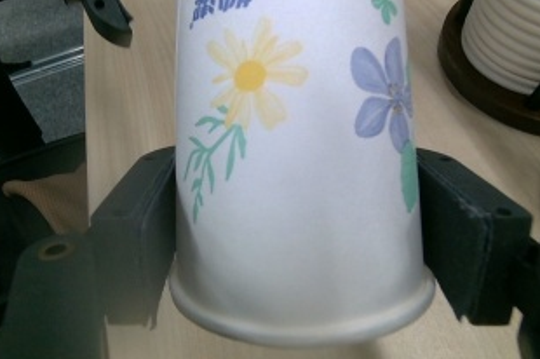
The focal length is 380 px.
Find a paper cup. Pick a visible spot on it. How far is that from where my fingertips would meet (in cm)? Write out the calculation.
Where the fingertips would meet: pixel (290, 178), depth ≈ 11.2 cm
Paper cup: pixel (300, 272), depth ≈ 6.3 cm
Ahead = object depth − fingertip depth = 6.3 − 11.2 = -4.9 cm
Right of the fingertips ≈ -0.2 cm
Down from the fingertips ≈ 1.2 cm
Distance = √(ahead² + right² + down²) = √((-4.9)² + (-0.2)² + 1.2²) = 5.0 cm
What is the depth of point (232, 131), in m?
0.064
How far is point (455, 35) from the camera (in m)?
0.203
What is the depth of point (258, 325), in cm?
6.4
